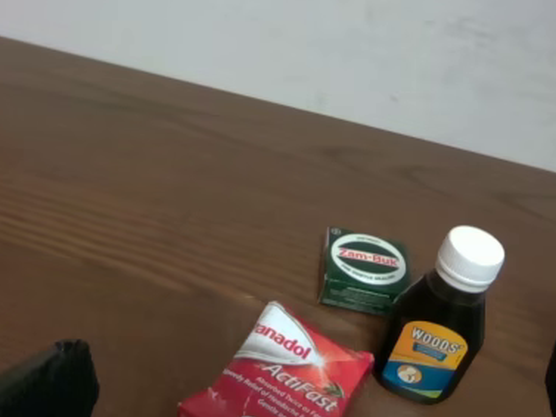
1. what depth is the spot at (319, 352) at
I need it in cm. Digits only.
25.9
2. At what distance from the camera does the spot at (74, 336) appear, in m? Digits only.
0.291
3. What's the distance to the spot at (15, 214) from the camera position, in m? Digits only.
0.371
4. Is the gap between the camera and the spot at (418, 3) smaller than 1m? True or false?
true
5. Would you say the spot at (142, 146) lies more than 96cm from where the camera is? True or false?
false
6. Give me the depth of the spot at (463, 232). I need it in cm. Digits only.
24.1
